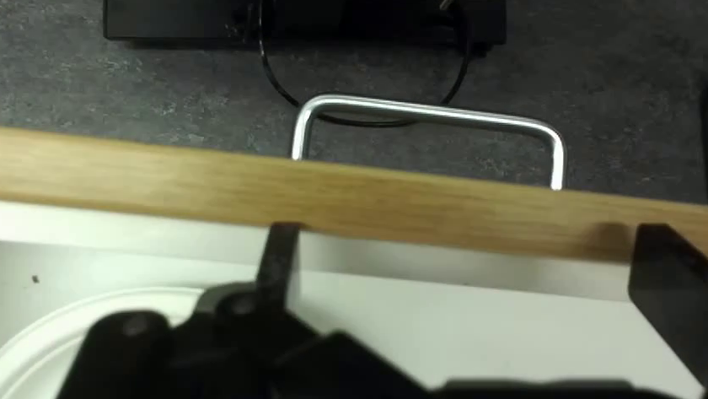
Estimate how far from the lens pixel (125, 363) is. 10.0 centimetres.
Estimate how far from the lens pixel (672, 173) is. 103.0 centimetres.
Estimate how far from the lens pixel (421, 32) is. 95.4 centimetres.
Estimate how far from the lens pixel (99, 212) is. 15.3 centimetres.
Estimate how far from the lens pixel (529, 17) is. 100.9 centimetres.
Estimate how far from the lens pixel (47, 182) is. 15.3 centimetres.
